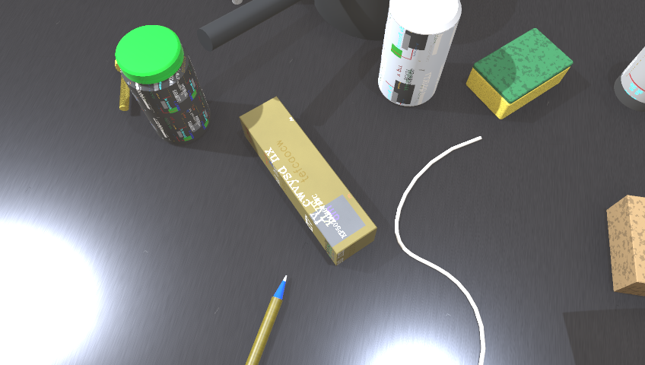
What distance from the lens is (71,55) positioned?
0.581m

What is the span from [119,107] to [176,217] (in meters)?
0.143

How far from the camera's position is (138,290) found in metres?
0.463

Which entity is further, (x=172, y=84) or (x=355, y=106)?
(x=355, y=106)

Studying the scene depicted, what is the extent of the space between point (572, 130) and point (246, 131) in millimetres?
349

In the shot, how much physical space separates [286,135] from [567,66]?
0.307 m

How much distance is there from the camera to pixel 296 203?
1.566 ft

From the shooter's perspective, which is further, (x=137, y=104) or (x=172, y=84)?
(x=137, y=104)

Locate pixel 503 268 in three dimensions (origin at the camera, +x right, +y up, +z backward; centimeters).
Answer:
(17.2, -8.1, -46.8)

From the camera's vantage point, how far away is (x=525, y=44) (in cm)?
53.4

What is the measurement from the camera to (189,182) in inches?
20.06

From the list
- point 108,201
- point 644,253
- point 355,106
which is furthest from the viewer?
point 355,106

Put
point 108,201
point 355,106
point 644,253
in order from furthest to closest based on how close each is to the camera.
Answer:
point 355,106 > point 108,201 > point 644,253

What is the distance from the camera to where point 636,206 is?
45.1 centimetres

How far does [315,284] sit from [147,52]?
0.845ft

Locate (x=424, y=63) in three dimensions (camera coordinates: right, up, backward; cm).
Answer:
(9.9, 11.5, -47.5)

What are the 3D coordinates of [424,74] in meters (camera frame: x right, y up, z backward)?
(0.102, 0.108, -0.491)

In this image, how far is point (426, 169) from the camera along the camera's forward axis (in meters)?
0.510

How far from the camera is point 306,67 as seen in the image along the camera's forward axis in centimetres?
57.0

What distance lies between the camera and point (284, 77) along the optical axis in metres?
0.565

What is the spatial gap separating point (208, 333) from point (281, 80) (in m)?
0.284

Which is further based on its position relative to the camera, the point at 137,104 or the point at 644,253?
the point at 137,104

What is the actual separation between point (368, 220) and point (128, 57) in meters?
0.255
